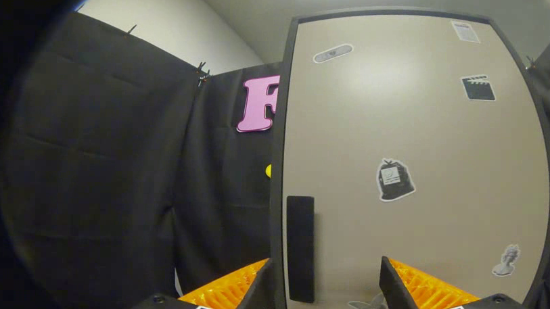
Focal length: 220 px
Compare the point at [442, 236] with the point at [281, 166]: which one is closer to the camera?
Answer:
The point at [442, 236].
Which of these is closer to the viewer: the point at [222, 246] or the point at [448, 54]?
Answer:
The point at [448, 54].
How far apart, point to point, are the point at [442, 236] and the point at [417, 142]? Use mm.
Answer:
126 mm.
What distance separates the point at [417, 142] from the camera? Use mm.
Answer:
201 mm.
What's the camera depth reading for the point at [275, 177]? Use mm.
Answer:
270 mm.
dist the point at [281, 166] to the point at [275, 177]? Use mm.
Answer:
17 mm.
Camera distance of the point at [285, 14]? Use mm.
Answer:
1908 mm.
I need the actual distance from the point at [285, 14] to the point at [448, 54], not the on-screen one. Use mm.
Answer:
2337 mm.
